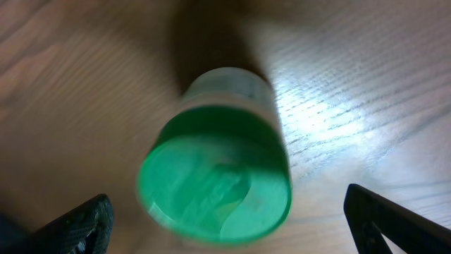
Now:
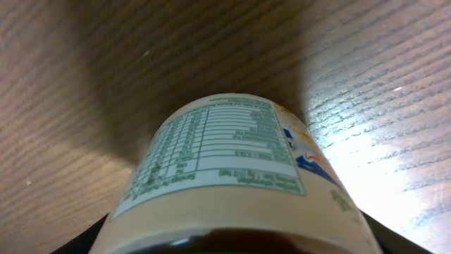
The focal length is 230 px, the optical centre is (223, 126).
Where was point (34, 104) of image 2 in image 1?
[150, 85]
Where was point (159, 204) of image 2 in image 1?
moved
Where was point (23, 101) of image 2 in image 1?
[144, 83]
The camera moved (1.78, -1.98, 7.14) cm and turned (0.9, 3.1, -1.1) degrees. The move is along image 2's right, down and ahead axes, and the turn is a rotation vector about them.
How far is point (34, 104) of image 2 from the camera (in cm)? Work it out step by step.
In image 1: (150, 85)
Lens distortion: small
With the camera's turn undone = (150, 85) rotated by (-0.9, -3.1, 1.1) degrees = (137, 86)
Shift in x = 137 - 34 = 103 px
Pixels from centre = 137 - 223 = -86 px
Depth = (focal length * move right - pixels from centre * move ahead) / shift = (230 * 1.78 - (-86) * 7.14) / 103 = (409.4 - (-614.04)) / 103 = 1023.44 / 103 = 9.9 cm
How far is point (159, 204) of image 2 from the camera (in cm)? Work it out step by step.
In image 1: it moved, so can't triangulate
Estimated depth ~ 5.2 cm
